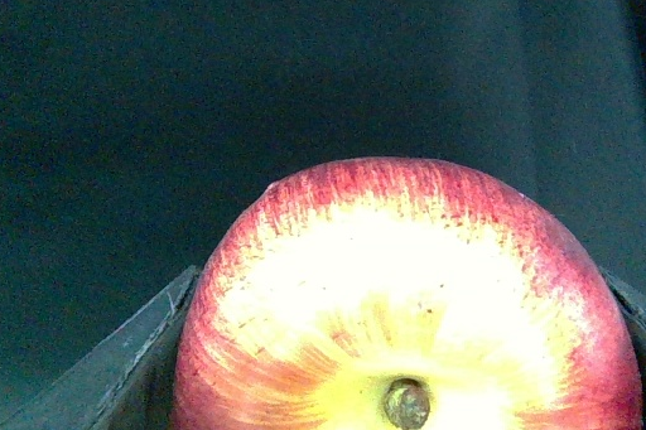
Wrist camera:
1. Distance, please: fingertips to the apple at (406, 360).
~32 millimeters
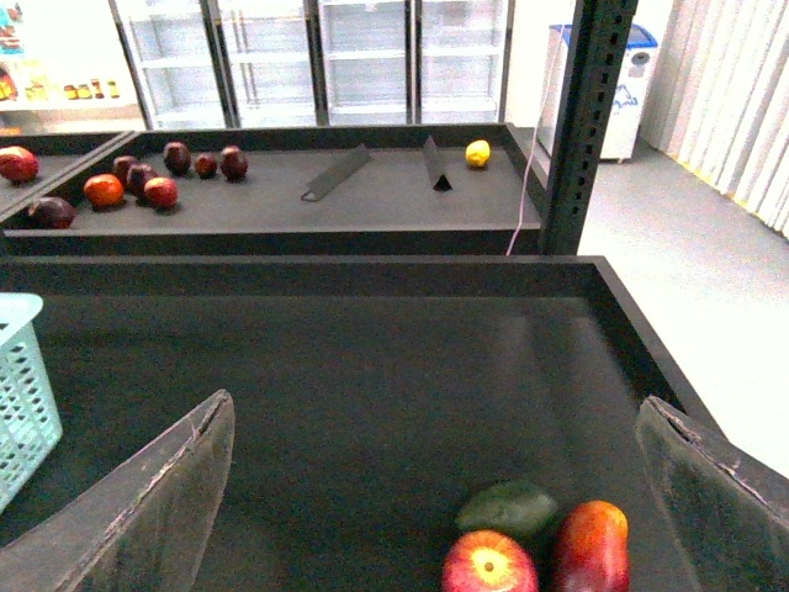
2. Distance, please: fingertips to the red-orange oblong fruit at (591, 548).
~409 millimeters
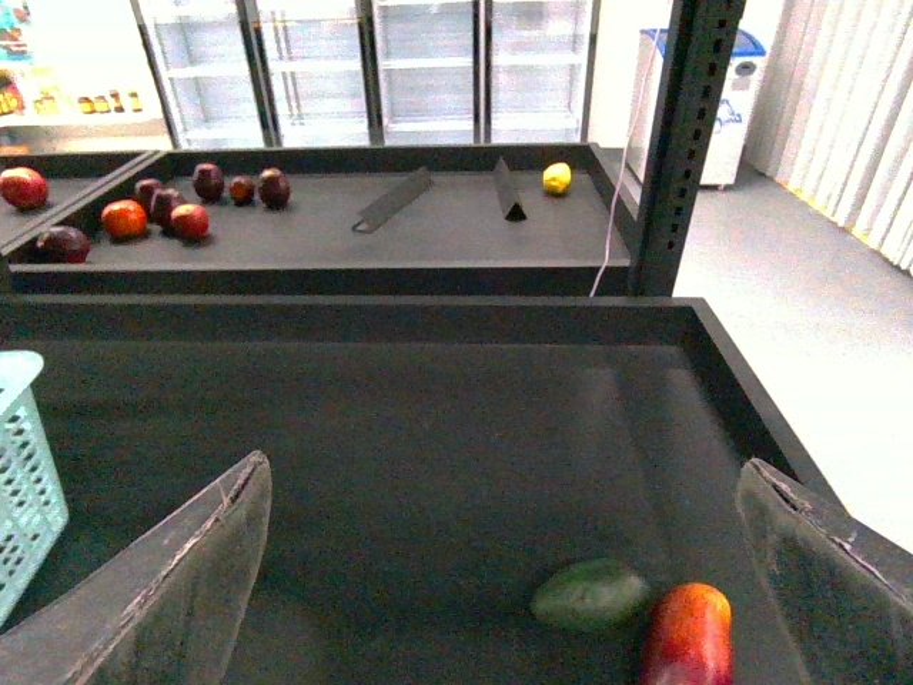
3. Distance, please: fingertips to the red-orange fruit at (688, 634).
~408 millimeters
